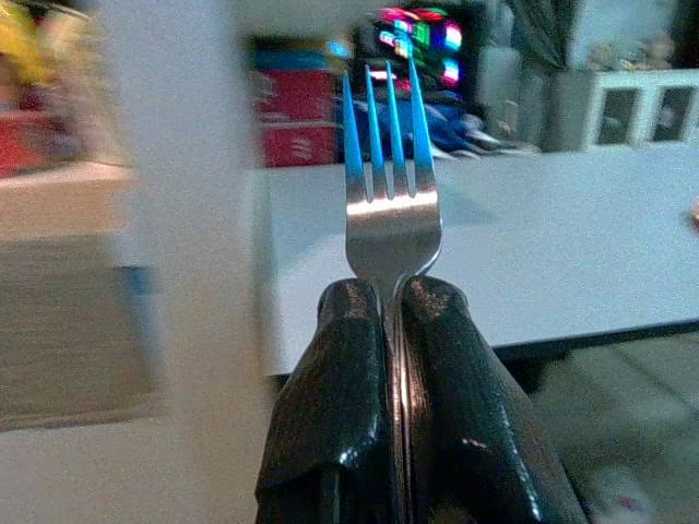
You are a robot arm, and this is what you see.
Input: Depth to the spot at (165, 39), please.
A) 17.8 cm
B) 31.5 cm
C) 10.1 cm
Output: B
Input: Depth to the spot at (141, 163), please.
A) 34.8 cm
B) 22.3 cm
Output: A
Input: Depth to the spot at (98, 26), please.
A) 51.6 cm
B) 30.5 cm
C) 87.3 cm
D) 18.1 cm
Output: B
